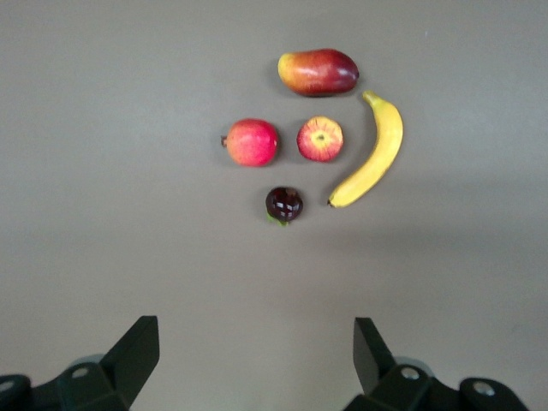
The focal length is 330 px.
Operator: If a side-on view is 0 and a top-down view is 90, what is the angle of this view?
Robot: 79°
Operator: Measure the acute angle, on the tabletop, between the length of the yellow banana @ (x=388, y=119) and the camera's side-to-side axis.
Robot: 74°
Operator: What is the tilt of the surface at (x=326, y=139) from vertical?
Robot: 86°
